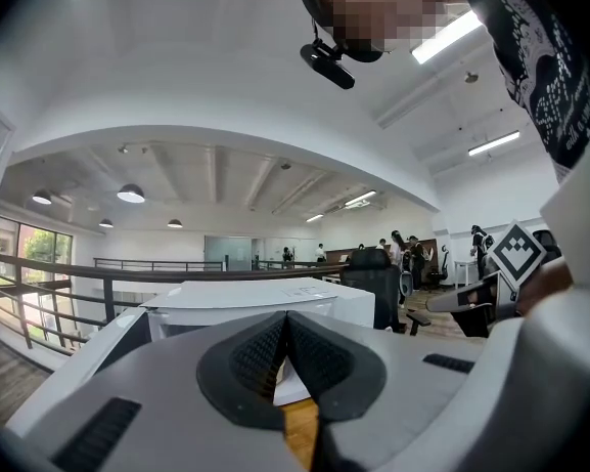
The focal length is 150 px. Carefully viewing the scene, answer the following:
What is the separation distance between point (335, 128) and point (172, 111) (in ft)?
6.145

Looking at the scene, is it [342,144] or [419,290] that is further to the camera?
[419,290]

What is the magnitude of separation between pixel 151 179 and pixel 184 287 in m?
5.324

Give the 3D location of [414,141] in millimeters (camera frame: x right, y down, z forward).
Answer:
(2801, -2173, 2778)

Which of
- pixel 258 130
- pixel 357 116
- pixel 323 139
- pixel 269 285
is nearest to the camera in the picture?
pixel 269 285

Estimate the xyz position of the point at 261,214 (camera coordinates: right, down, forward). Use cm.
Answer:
(-129.4, -83.2, 580.1)

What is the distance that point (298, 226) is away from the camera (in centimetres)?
596.1

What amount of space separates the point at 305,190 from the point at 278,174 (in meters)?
1.077

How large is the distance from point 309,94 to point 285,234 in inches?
181.24

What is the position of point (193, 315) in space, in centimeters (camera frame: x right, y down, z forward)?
(-15.7, 12.6, 19.7)

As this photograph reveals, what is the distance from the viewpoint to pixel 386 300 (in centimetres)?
111.5

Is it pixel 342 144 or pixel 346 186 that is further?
pixel 346 186

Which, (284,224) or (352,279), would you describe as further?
(284,224)

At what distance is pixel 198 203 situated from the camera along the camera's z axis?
488.8 cm

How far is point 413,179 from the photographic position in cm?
267.8

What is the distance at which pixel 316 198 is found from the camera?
5557 mm

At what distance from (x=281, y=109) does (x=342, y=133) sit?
34.30 inches

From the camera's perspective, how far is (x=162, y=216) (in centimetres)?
423.9

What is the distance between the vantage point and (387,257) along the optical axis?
1.212m

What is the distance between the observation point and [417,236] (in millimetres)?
3929

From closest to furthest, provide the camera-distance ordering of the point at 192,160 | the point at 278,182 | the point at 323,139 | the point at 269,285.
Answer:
the point at 269,285
the point at 323,139
the point at 192,160
the point at 278,182

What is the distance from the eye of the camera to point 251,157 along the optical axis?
3.661 meters

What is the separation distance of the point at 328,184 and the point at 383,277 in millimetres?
4165
